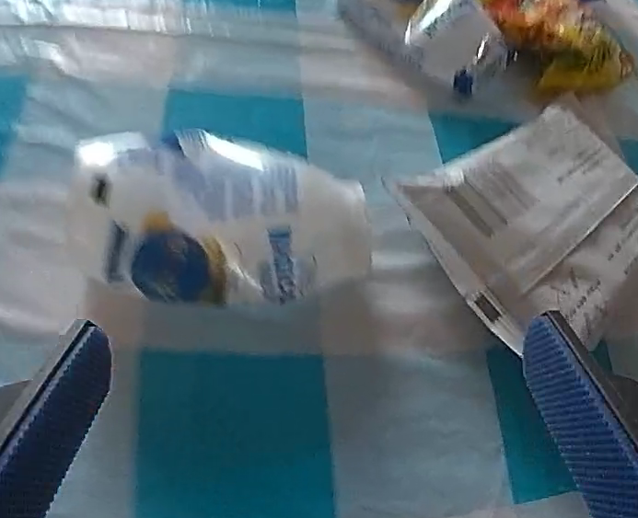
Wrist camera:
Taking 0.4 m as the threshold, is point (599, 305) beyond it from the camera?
no

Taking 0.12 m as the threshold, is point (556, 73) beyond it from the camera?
yes

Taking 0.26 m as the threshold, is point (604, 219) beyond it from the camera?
no

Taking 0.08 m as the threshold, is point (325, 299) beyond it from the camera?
yes

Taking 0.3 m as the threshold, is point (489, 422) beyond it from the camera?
no

